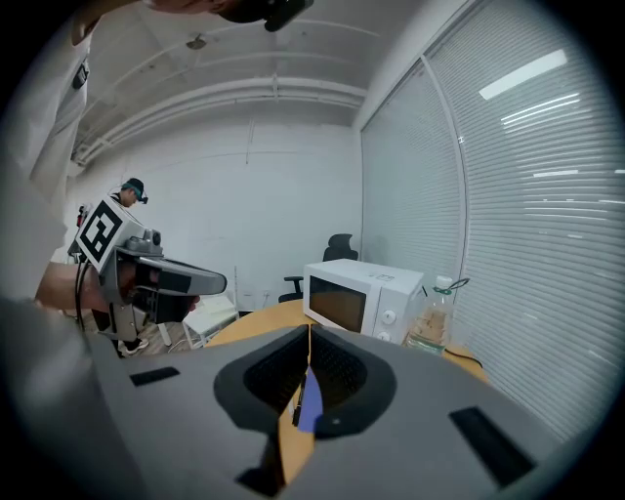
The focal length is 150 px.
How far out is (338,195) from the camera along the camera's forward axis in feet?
5.779

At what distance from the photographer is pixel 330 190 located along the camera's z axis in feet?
5.721

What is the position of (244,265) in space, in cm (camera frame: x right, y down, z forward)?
(-83.5, 18.1, 169.6)

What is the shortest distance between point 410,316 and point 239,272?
1.784 metres

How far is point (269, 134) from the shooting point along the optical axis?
1.562 meters

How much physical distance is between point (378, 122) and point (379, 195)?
761mm

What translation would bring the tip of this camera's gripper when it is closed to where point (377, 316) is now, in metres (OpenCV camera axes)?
(0.200, 0.147, 0.294)

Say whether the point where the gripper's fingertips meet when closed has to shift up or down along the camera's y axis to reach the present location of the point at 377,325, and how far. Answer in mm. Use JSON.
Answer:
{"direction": "down", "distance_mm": 177}

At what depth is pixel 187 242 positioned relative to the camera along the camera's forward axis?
1.549 metres

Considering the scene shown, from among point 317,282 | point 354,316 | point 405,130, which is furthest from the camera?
point 405,130

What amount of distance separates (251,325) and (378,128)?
6.068 feet

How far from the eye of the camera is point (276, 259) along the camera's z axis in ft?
5.721

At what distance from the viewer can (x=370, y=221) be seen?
1.431 m

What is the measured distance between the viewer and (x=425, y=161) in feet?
2.284

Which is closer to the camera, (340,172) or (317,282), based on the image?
(317,282)

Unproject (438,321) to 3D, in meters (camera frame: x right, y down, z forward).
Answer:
(0.242, 0.138, 0.216)

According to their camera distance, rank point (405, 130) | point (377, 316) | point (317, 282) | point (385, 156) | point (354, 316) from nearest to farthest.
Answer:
1. point (377, 316)
2. point (354, 316)
3. point (317, 282)
4. point (405, 130)
5. point (385, 156)

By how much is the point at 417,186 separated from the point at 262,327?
1189 millimetres

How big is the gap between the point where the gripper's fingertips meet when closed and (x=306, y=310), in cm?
59.9

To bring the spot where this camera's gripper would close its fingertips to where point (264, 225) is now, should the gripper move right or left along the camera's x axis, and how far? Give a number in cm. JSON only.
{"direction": "left", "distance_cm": 57.2}

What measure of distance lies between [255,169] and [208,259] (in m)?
1.254

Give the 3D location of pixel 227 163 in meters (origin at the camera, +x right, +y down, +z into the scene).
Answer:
(-1.073, -1.083, 1.529)

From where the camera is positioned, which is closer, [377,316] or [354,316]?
[377,316]

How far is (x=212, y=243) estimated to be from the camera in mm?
1607

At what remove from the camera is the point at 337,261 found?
0.747 m

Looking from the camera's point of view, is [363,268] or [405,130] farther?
[405,130]

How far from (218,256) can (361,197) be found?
73.41 inches
